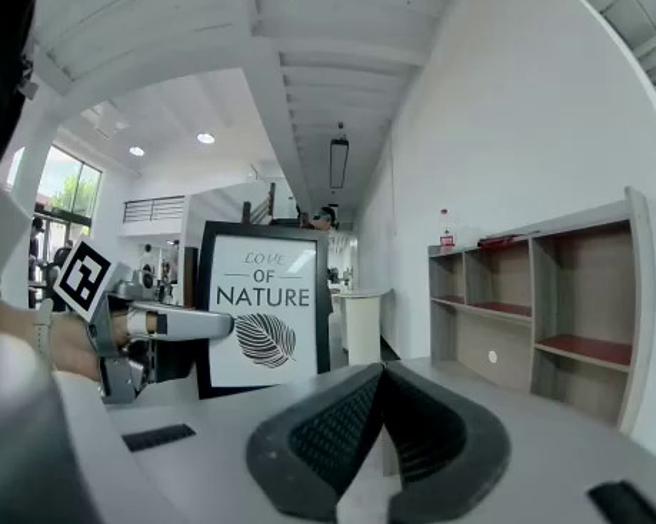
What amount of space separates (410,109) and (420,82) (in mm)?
250

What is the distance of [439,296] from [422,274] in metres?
0.38

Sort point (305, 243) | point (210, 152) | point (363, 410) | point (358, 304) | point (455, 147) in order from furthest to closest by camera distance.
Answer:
point (210, 152), point (358, 304), point (455, 147), point (305, 243), point (363, 410)

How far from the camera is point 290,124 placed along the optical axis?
2160mm

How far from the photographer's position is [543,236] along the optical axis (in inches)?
13.58

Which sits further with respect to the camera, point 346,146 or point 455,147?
point 346,146

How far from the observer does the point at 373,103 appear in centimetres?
182.0

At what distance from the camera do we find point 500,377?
0.59m

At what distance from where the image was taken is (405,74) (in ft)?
4.64

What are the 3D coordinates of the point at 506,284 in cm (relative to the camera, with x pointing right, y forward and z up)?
(62.2, 59.5, -8.5)

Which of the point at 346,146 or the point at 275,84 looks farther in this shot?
the point at 346,146

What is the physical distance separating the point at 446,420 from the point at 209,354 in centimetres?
24.8

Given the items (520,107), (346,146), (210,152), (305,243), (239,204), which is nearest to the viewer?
(305,243)

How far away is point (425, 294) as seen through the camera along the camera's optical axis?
4.228 ft

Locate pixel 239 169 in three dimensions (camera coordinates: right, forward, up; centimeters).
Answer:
(-171.0, 390.7, 170.9)

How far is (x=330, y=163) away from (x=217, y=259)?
2.57 meters

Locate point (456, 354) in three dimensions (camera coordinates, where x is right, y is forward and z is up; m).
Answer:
(0.634, 0.919, -0.485)

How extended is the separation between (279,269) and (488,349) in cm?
87.6

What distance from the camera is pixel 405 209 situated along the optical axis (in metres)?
1.65

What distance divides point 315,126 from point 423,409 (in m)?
2.71

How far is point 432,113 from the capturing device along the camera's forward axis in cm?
109.2

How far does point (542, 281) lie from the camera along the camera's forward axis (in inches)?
14.61

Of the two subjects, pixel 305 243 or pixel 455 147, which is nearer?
pixel 305 243
